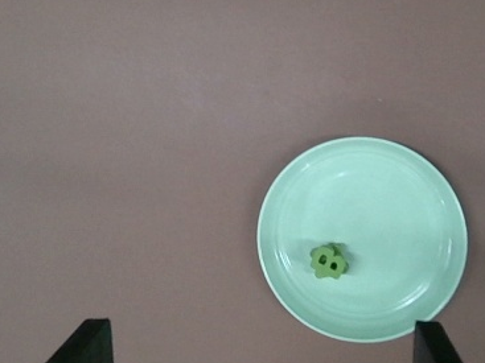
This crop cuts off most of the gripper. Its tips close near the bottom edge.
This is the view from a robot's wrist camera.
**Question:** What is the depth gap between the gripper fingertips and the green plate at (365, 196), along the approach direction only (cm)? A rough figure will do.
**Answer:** 34cm

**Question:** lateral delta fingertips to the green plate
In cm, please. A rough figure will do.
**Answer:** right: 8cm

